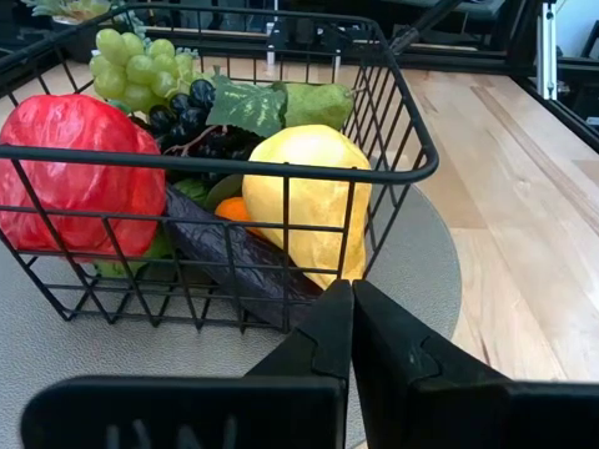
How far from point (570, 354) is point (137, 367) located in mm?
263

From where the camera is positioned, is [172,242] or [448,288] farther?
[448,288]

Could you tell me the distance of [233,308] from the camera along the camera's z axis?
25.1 centimetres

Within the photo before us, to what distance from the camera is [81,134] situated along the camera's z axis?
0.18 metres

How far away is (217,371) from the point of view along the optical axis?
22.4 centimetres

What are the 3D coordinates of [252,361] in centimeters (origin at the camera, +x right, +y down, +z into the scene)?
(-2.6, 7.8, 22.9)

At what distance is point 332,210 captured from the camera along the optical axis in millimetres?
191

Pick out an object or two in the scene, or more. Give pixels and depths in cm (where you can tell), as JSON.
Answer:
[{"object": "dark eggplant", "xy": [238, 255]}, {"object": "yellow pear", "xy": [301, 198], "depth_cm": 19.3}, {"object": "red pepper", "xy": [80, 175], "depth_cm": 18.1}]

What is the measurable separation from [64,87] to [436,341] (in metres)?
0.62

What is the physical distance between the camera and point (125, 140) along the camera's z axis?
197mm

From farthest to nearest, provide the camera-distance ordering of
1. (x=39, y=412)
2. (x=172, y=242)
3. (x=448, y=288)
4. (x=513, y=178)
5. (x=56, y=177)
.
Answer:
(x=513, y=178) > (x=448, y=288) > (x=172, y=242) > (x=56, y=177) > (x=39, y=412)

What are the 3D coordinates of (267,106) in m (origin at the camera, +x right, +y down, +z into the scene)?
(-0.019, -0.071, 0.245)

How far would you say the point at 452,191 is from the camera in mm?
391

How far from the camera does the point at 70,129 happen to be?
0.604 ft

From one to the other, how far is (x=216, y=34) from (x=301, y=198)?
2.181 feet

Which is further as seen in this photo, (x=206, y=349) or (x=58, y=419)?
(x=206, y=349)

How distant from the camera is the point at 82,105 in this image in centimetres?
18.9

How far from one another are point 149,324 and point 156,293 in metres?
0.02
